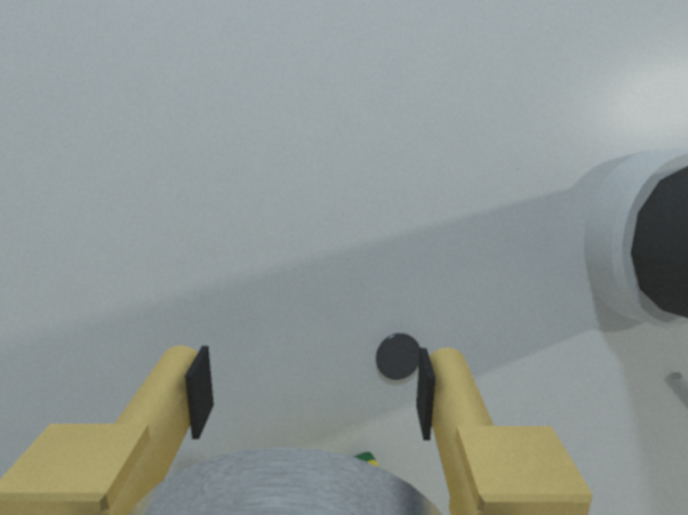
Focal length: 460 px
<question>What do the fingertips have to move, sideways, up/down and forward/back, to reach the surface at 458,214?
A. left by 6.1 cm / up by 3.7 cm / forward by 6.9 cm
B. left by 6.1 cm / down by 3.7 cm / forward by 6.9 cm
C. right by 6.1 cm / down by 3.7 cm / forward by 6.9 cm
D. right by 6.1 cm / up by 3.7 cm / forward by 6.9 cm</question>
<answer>D</answer>
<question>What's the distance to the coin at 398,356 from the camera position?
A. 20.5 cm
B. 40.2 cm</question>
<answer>A</answer>
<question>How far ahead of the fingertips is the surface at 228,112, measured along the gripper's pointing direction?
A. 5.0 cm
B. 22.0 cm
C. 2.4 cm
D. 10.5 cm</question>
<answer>A</answer>
